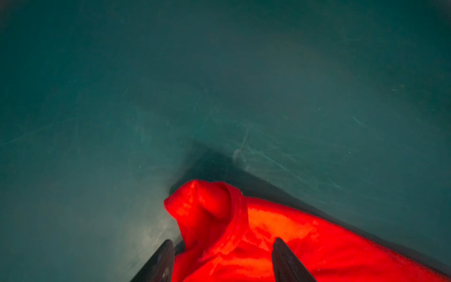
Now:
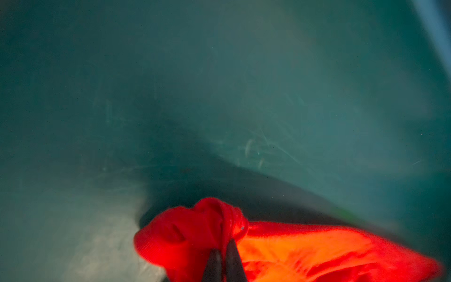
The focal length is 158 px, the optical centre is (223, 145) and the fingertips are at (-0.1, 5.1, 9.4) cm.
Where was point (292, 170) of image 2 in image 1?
[280, 177]
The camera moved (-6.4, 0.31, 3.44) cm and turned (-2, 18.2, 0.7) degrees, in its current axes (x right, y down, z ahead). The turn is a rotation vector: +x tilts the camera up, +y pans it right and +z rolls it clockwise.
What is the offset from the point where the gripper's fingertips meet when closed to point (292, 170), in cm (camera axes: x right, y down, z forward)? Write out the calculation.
Same point in image 1: (280, 177)
Lens distortion: small
Corrected for the turn = (280, 177) rotated by (2, -18.2, -0.7) degrees = (228, 169)
Shift in x = 228 - 292 = -64 px
Pixels from centre = 228 - 223 = 5 px
Depth = (focal length × move right - pixels from centre × move ahead) / shift = (158 × (-6.4) - 5 × 3.44) / (-64) = (-1011.2 - 17.2) / (-64) = -1028.4 / (-64) = 16.1 cm
Right of the camera ≈ 7.0 cm
Down from the camera ≈ 2.4 cm
From the fingertips = (right, down, depth) - fingertips = (7.0, 2.4, 16.1) - (-0.1, 5.1, 9.4) = (7.1, -2.7, 6.7) cm
If I closed now, would that point be between the fingertips? no
